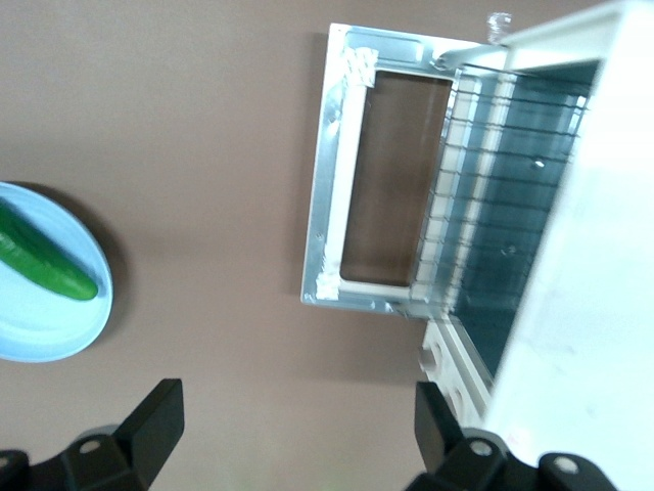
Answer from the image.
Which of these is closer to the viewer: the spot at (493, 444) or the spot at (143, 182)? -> the spot at (493, 444)
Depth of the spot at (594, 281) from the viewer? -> 259 mm
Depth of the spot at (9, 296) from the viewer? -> 474 mm
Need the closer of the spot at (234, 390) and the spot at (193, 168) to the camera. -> the spot at (193, 168)
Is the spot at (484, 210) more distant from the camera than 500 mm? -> no
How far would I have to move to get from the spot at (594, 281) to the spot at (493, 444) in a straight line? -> 214 mm
